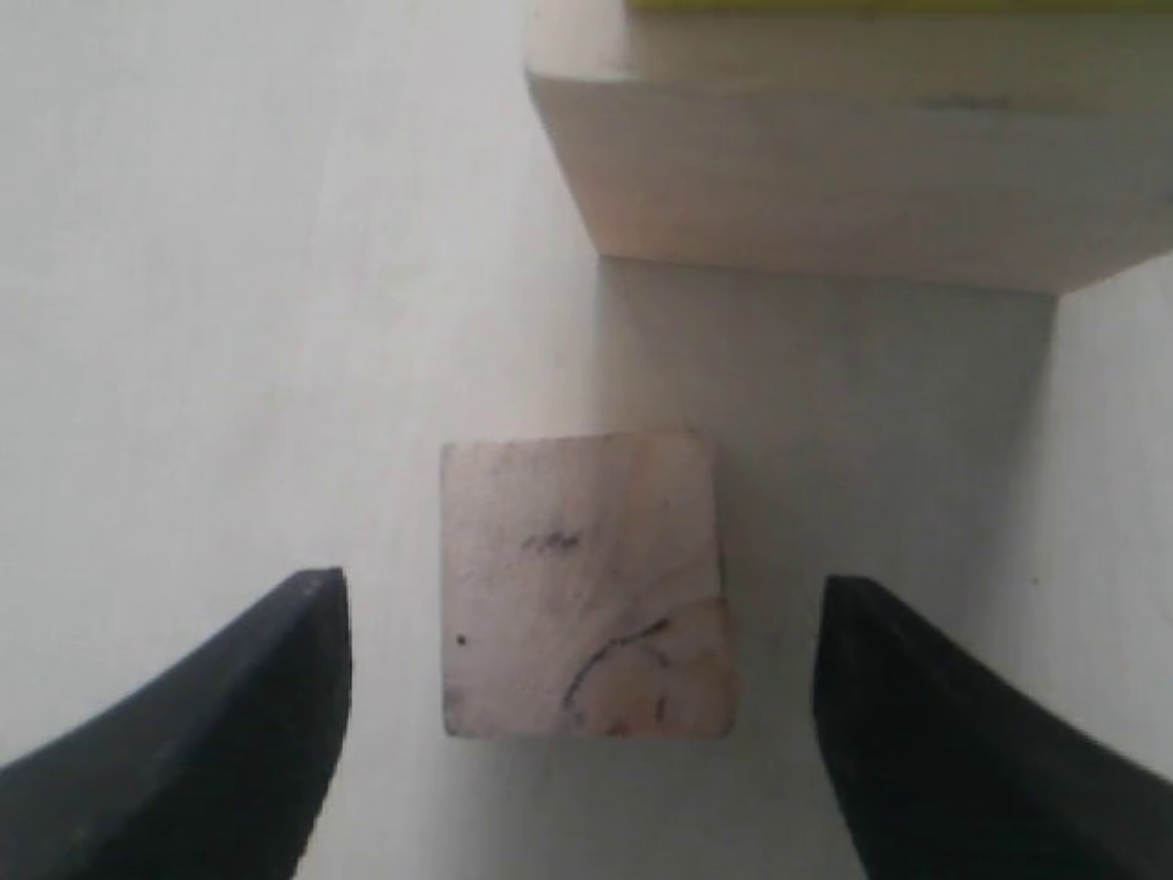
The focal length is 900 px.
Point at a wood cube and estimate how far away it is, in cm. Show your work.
Pixel: (583, 627)
Endpoints: (589, 439), (589, 734)
Size in the image = 734 - 439 = 295 px
Physical size ~ 3.9 cm
Depth = focal length * physical size / size in the image = 900 * 3.9 / 295 = 11.9 cm
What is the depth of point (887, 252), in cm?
13.5
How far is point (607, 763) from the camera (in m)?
0.157
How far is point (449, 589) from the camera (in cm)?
12.4
